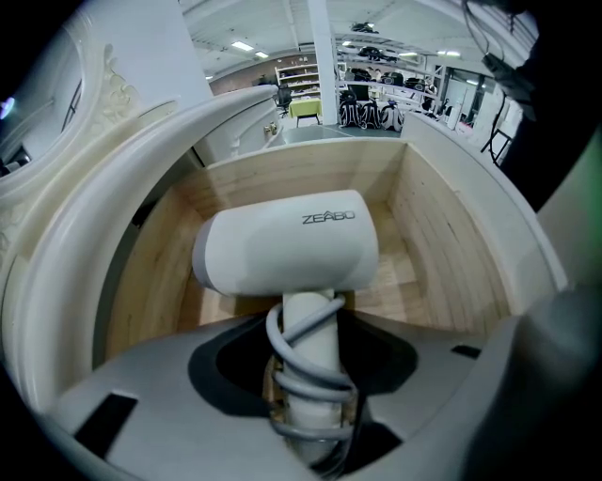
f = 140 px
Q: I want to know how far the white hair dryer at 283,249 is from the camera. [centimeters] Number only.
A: 7.0
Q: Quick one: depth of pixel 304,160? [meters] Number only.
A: 0.120
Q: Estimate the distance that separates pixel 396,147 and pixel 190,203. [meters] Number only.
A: 0.237
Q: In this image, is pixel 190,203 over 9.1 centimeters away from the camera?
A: yes
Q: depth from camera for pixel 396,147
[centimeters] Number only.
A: 10.6
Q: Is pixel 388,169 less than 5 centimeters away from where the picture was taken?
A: no
